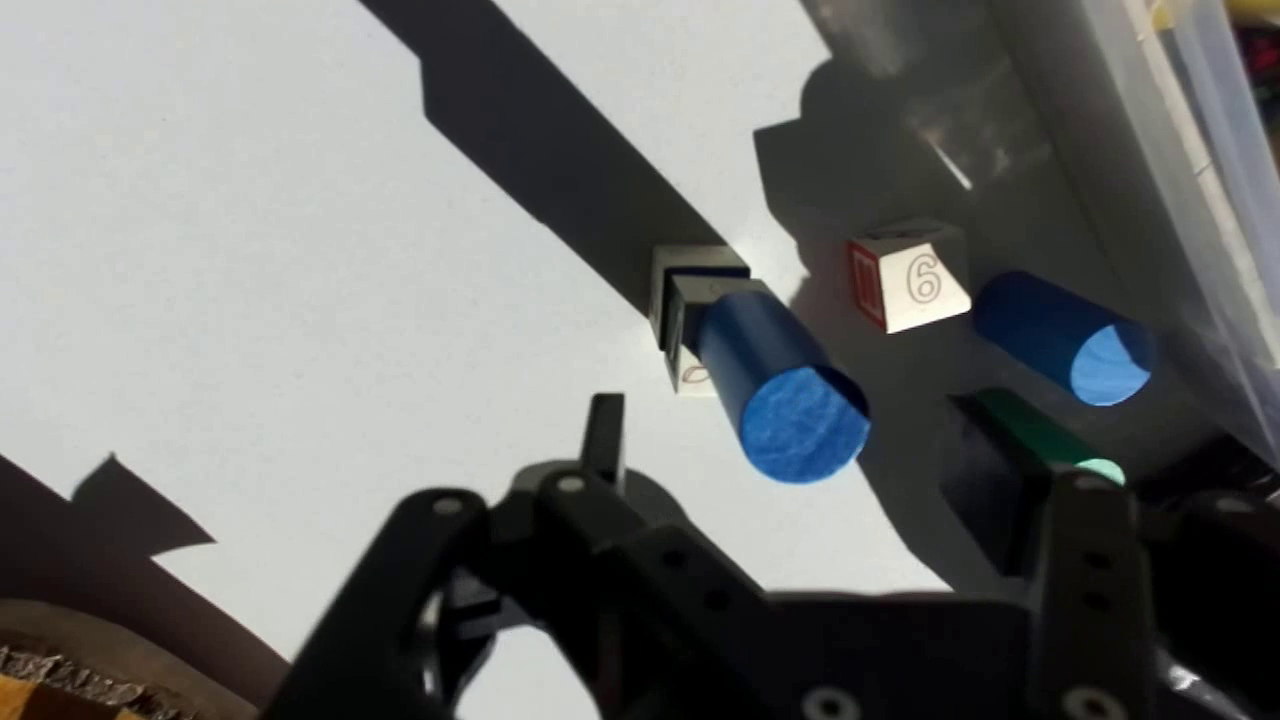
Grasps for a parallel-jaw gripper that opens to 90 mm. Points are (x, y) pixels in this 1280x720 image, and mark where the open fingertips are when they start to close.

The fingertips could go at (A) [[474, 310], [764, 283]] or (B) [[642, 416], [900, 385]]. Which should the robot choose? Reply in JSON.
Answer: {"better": "B", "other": "slips"}

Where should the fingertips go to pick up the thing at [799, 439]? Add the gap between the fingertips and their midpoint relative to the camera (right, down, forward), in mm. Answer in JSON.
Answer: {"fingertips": [[685, 425], [861, 318]], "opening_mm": 53, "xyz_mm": [33, 3, 190]}

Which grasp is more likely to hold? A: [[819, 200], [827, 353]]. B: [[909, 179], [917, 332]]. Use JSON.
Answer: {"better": "B", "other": "slips"}

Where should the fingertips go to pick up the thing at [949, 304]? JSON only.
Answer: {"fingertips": [[878, 343], [917, 180]]}

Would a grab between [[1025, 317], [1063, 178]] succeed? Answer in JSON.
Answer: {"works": false, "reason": "finger_hits_object"}

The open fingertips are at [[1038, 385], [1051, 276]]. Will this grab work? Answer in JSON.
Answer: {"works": true}

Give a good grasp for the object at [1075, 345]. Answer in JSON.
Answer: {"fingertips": [[1036, 385], [1071, 273]]}

